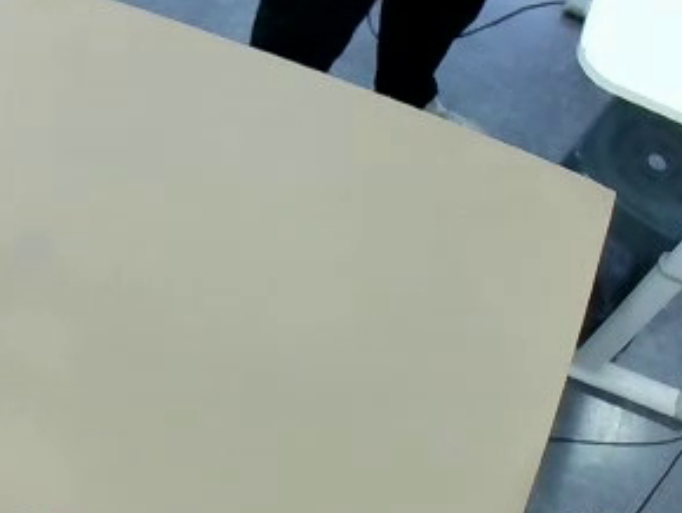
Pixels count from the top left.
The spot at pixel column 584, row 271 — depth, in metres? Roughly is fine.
0.75 metres
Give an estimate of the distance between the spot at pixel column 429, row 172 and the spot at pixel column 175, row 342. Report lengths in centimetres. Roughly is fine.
28 centimetres
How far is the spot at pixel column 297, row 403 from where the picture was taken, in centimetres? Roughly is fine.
66 centimetres
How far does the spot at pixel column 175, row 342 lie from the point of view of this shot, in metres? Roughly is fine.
0.67 metres
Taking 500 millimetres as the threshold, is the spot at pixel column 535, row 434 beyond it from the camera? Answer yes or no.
yes
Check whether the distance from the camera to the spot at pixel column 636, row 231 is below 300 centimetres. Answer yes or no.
yes
